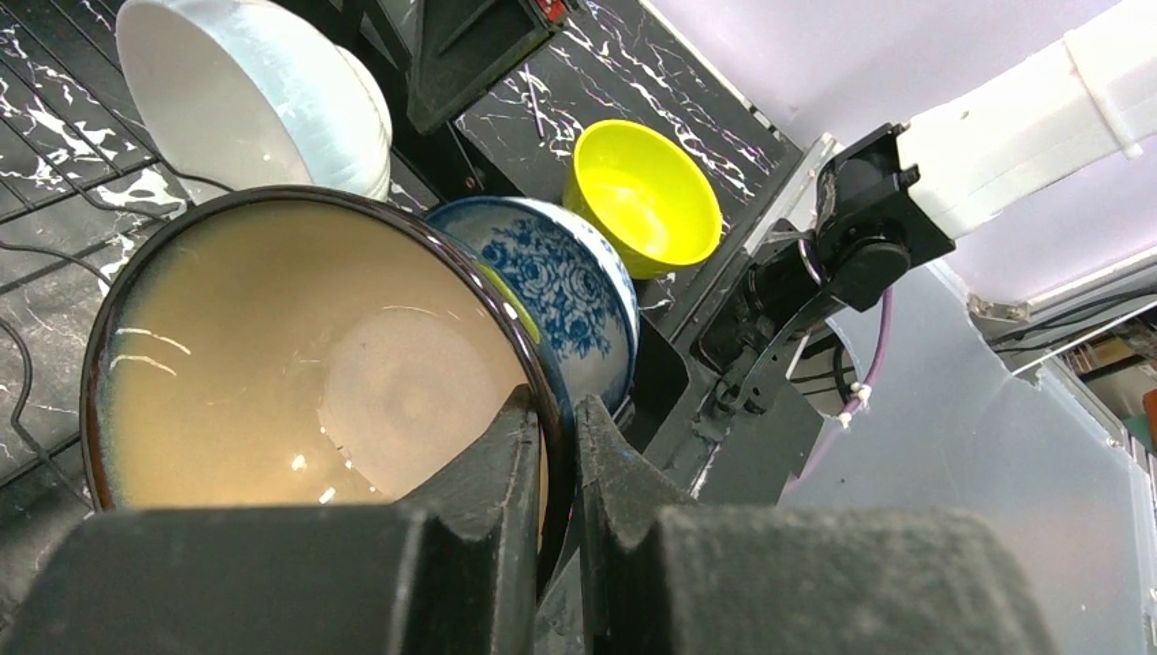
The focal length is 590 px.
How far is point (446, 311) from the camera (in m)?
0.148
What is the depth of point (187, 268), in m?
0.138
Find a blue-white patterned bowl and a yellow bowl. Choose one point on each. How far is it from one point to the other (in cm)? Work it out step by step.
Blue-white patterned bowl: pixel (551, 255), depth ~ 21.9 cm
Yellow bowl: pixel (636, 190), depth ~ 42.8 cm
Gap in the image plane ~ 9.3 cm
Depth gap = 42.8 - 21.9 = 20.9 cm
Straight-line distance = sqrt(gap in the image plane**2 + depth gap**2) = sqrt(9.3**2 + 20.9**2) = 22.9 cm
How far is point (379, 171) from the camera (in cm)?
23.6
